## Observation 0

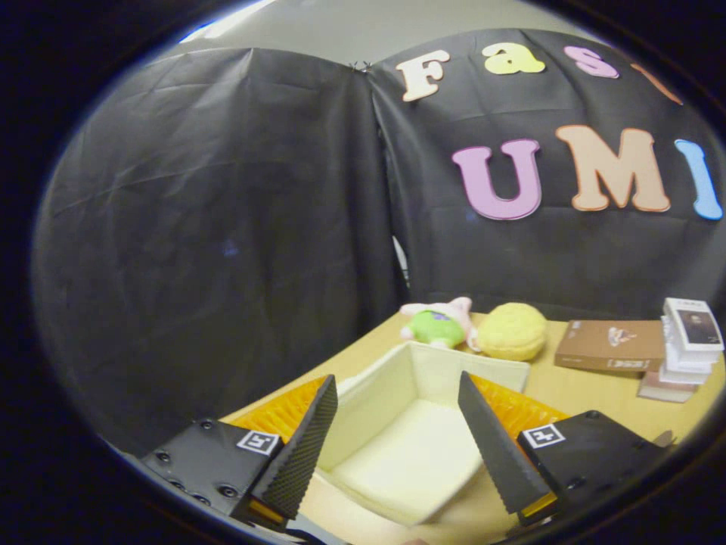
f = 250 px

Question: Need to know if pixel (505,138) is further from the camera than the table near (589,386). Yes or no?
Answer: yes

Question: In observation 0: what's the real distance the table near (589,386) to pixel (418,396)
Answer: The distance is about 349 millimeters.

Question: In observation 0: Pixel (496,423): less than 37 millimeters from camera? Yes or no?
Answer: no

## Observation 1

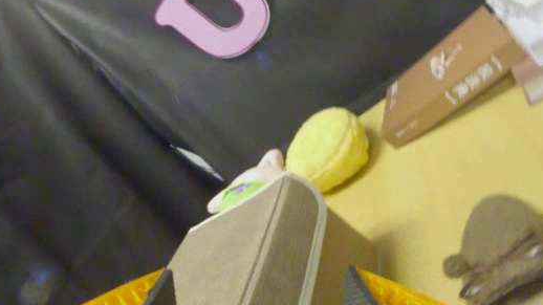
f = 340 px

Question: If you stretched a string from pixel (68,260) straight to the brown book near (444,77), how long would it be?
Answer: Approximately 879 millimeters.

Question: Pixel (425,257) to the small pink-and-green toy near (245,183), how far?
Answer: About 429 millimeters, straight-line.

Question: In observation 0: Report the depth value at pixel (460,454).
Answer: Looks like 244 millimeters.

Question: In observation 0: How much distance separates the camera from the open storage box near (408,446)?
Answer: Roughly 287 millimeters.

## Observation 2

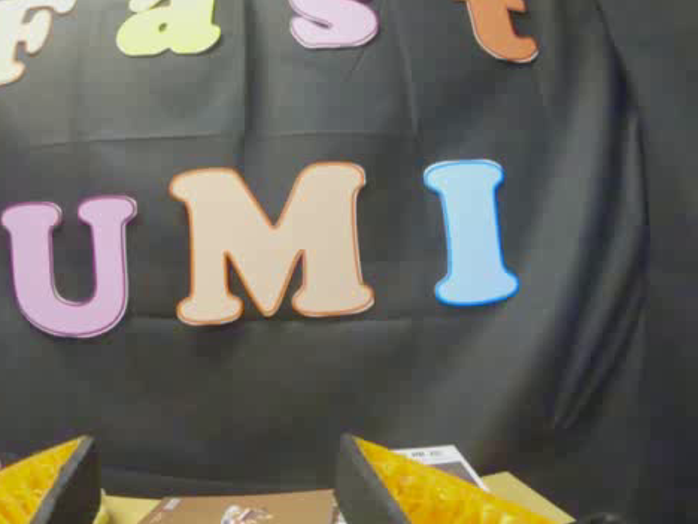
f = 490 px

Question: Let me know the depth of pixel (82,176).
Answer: It's roughly 866 millimeters from the lens.

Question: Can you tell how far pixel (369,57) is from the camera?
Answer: Somewhere near 945 millimeters.

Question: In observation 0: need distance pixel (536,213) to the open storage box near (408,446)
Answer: roughly 805 millimeters

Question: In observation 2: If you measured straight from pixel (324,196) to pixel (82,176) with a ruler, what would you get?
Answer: About 490 millimeters apart.

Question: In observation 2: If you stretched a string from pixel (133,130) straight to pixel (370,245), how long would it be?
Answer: The distance is about 539 millimeters.

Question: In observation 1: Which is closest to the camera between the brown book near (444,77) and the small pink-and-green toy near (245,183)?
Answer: The brown book, it seems.

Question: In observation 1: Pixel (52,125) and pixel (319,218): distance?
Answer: It comes to 845 millimeters.

